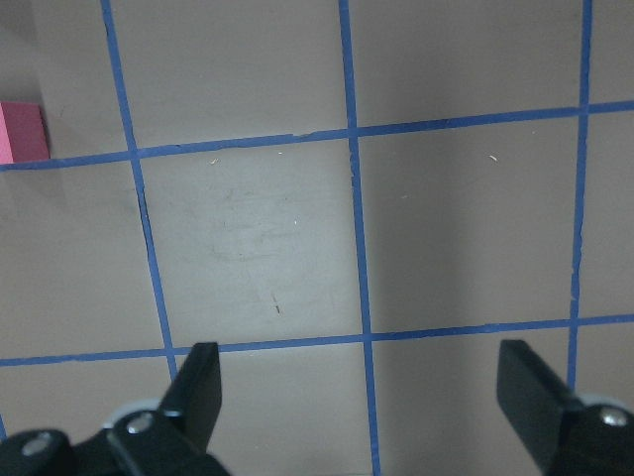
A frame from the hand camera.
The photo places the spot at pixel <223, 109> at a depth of 487 mm.
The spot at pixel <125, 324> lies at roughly 551 mm from the camera.
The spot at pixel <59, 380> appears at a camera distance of 571 mm.
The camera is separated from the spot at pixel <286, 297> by 536 mm.
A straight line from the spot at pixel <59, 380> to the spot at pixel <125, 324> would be 118 mm long.
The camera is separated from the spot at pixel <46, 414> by 584 mm.
